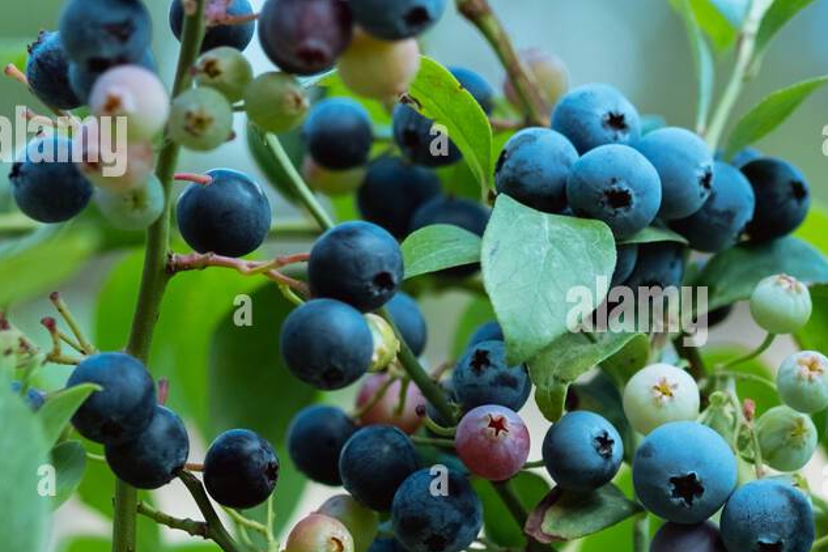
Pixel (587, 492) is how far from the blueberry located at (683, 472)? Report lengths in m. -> Close to 0.020m.
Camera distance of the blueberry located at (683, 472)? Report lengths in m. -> The depth is 0.325m.
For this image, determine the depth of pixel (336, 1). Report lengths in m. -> Depth: 0.299m.
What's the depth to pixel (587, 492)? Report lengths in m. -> Depth: 0.339m.
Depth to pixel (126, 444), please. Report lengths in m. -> Roughly 0.317m from the viewpoint.
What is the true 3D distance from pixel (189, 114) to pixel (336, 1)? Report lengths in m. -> The distance is about 0.024m.
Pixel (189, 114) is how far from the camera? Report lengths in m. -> 0.296m, roughly.
